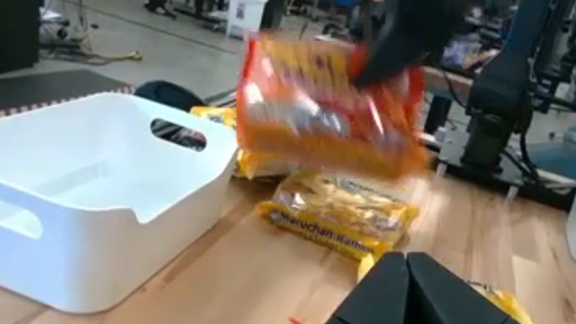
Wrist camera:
> Find the distance between the spot at pixel column 19, row 105 and the camera.
306 centimeters
> For the log: distance between the spot at pixel column 515, row 27 and the spot at pixel column 19, row 105?
299 centimeters
> Give me the range from the camera to the spot at pixel column 168, row 196.
49 centimeters
> Give the 3D distance separating the spot at pixel column 194, row 33 and the spot at pixel column 168, row 196.
553 centimeters
> Tell me the distance from the viewpoint to the spot at pixel column 268, row 155.
38 centimeters
> Which is closer to the camera if you compare the spot at pixel column 55, row 237 and the spot at pixel column 515, row 27?
the spot at pixel column 55, row 237
